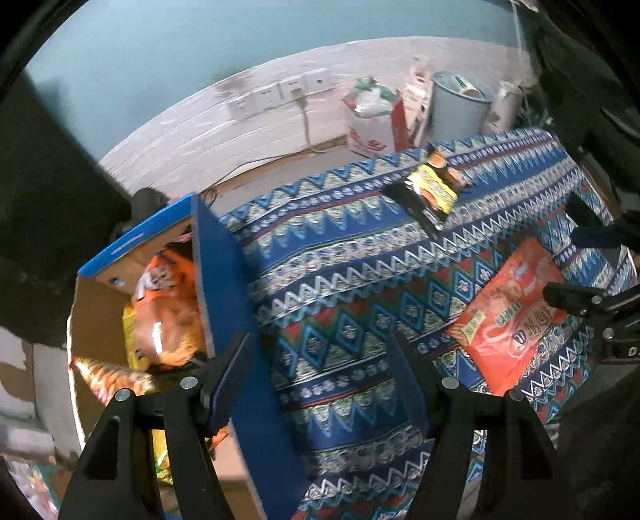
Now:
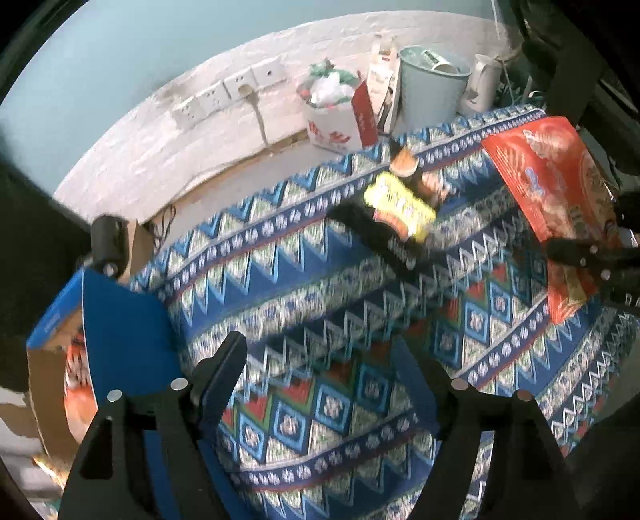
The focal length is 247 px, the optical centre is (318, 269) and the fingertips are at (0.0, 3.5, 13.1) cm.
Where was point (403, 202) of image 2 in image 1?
[436, 185]
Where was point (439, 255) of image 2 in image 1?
[458, 226]
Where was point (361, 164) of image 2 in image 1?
[405, 159]
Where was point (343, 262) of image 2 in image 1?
[392, 222]
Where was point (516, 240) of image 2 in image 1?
[516, 226]
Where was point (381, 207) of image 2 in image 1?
[421, 186]
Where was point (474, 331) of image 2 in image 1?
[483, 281]
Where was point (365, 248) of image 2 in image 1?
[407, 216]
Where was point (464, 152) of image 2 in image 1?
[480, 160]
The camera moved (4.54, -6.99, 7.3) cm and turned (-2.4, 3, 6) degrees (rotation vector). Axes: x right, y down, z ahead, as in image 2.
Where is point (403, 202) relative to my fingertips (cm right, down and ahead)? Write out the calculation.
Same point in image 1: (436, 185)
Lens distortion: too large to triangulate
Depth by eye ≈ 18.3 cm
Right of the camera ≈ 6.8 cm
Down from the camera ≈ -5.3 cm
Offset = (right, down, depth) - fingertips = (6.8, -5.3, 18.3) - (0.0, 3.5, 13.1) = (6.8, -8.8, 5.2) cm
Between the fingers? no
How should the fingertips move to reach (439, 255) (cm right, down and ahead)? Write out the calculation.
Same point in image 1: (458, 226)
Lens distortion: too large to triangulate
Depth by eye ≈ 20.7 cm
Right of the camera ≈ 11.2 cm
Down from the camera ≈ -1.3 cm
Offset = (right, down, depth) - fingertips = (11.2, -1.3, 20.7) - (0.0, 3.5, 13.1) = (11.2, -4.8, 7.6) cm
Between the fingers? no
